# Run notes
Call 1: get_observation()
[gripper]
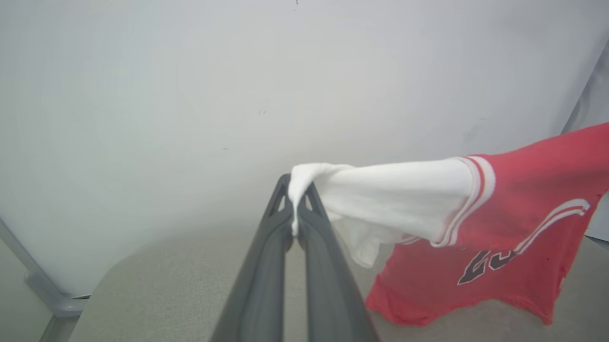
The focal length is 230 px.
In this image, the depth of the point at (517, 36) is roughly 65.1 centimeters.
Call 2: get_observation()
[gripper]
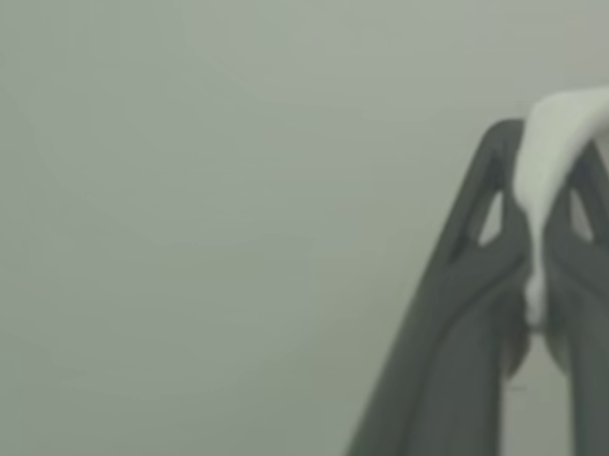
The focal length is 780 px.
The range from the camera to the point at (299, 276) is 35.3 centimeters.
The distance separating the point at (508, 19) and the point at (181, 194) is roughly 15.3 centimeters.
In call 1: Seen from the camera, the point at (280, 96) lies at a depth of 58.2 centimeters.
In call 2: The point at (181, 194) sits 35.0 centimeters from the camera.
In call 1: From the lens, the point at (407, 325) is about 36.8 centimeters away.
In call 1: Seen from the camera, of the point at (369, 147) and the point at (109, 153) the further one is the point at (369, 147).
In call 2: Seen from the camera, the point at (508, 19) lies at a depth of 27.6 centimeters.
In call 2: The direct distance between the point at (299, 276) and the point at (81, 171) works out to 9.7 centimeters.
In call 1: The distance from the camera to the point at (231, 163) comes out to 62.9 centimeters.
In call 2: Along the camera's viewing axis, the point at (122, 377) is 40.3 centimeters out.
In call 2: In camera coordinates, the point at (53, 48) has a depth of 33.4 centimeters.
